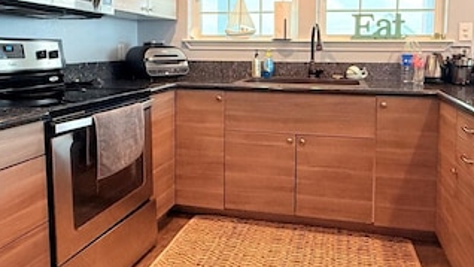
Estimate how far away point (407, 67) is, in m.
2.668
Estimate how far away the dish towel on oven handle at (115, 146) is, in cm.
175.7
